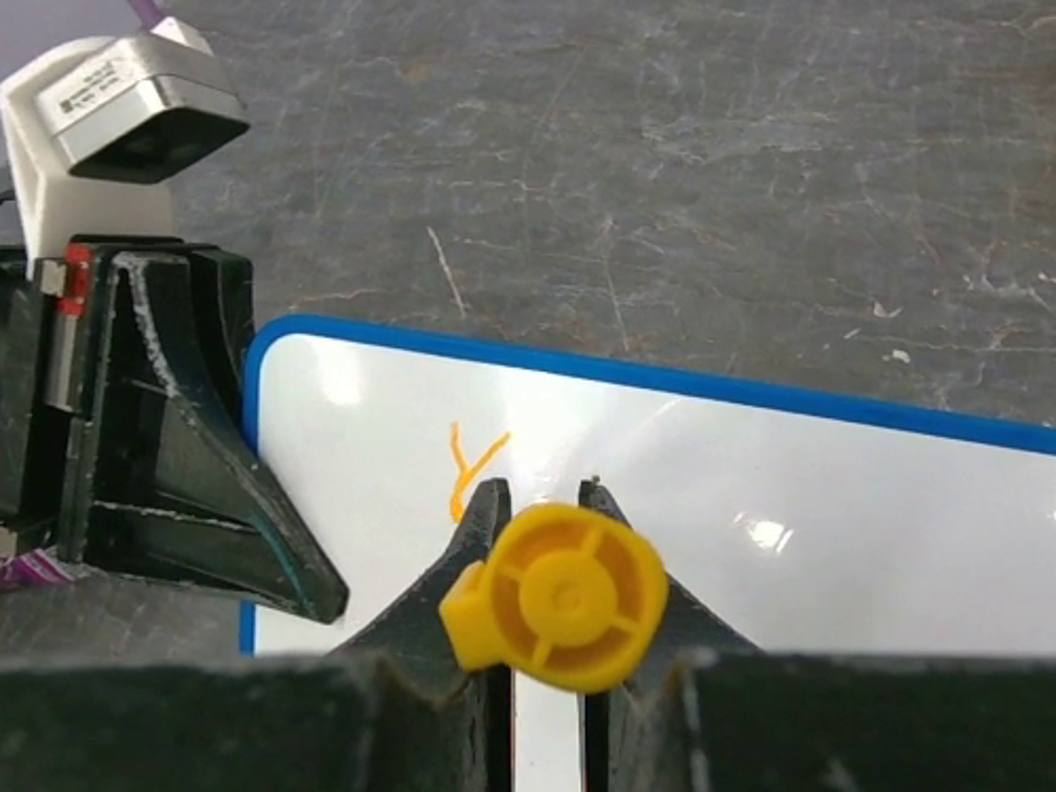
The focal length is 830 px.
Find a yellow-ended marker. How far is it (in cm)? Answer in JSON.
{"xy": [567, 600], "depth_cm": 7.5}
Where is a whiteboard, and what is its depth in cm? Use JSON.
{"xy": [833, 522], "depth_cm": 20.7}
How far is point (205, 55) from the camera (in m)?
0.251
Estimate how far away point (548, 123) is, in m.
0.480
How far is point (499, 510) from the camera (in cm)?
13.6
